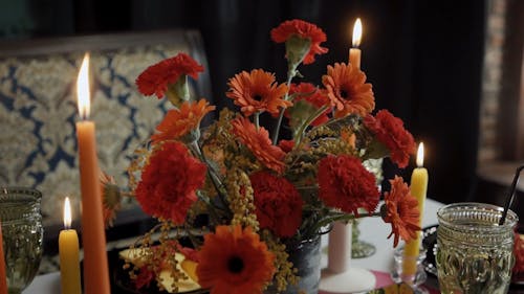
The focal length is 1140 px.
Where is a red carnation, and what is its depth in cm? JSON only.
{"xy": [170, 182], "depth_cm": 112.5}
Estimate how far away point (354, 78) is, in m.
1.23
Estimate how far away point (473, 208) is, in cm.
135.0
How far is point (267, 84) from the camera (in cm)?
121.9
